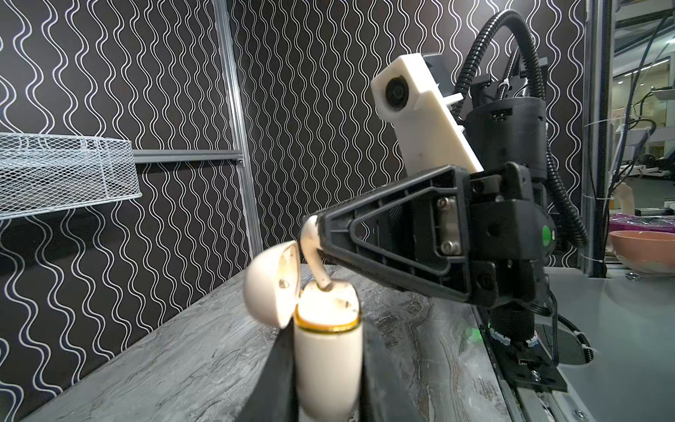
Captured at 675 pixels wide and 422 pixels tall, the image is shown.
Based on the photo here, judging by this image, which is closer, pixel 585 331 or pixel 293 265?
pixel 293 265

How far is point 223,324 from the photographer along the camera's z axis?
55.7 cm

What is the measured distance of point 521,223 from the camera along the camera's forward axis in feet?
0.363

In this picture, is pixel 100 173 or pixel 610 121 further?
pixel 610 121

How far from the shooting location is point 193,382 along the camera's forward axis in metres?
0.409

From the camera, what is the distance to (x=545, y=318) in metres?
0.410

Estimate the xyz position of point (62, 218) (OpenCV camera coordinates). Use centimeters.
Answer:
(-53.9, 4.1, 47.2)

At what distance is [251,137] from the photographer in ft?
3.018

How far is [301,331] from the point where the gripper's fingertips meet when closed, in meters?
0.030

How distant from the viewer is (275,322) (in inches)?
2.78

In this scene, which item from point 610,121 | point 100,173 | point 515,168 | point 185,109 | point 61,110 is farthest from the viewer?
point 185,109

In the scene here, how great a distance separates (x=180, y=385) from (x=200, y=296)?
0.364 meters

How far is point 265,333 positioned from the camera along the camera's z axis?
50.8cm

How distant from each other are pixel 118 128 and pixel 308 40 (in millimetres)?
576

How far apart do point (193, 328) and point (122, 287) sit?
0.616ft

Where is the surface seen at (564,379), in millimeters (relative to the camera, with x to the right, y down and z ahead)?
(326, 238, 331)

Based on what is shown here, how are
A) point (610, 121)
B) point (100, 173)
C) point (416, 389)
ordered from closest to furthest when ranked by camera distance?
point (416, 389), point (100, 173), point (610, 121)

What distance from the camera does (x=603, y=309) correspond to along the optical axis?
460 mm

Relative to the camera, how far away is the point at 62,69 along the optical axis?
484 mm

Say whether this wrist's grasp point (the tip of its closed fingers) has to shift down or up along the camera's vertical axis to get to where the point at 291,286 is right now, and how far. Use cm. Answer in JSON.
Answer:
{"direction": "up", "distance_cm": 2.2}

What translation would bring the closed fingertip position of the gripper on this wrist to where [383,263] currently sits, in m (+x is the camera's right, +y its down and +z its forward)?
(0.025, -0.022, 0.016)

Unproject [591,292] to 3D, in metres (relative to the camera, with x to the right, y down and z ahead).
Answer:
(0.569, 0.195, 0.516)

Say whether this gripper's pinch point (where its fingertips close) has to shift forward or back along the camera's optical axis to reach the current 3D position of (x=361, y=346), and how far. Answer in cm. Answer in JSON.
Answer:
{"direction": "back", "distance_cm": 2.2}

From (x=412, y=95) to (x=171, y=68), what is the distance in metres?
0.817

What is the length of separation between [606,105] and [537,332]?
49.2cm

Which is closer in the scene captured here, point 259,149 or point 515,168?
point 515,168

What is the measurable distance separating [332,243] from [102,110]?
71.9 cm
